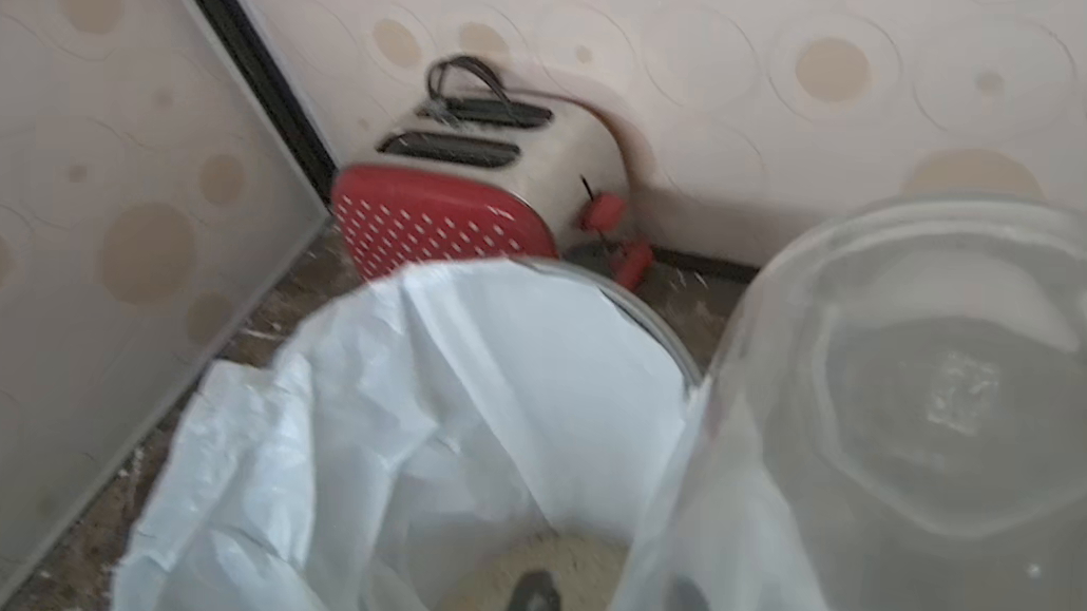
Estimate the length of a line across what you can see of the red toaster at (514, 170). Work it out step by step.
Real size ≈ 25.6 cm
Edges: (346, 166), (625, 174)
Apparent size = √((625 - 346)² + (174 - 166)²) = 279 px
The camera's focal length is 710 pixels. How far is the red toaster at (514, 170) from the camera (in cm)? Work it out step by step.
Distance from the camera = focal length × real size / apparent size = 710 × 25.6 / 279 = 65.1 cm
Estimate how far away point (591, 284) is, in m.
0.36
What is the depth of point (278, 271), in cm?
93.5
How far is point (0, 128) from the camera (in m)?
0.65
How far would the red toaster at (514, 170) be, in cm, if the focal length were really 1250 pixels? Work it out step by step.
Distance from the camera = focal length × real size / apparent size = 1250 × 25.6 / 279 = 114.7 cm
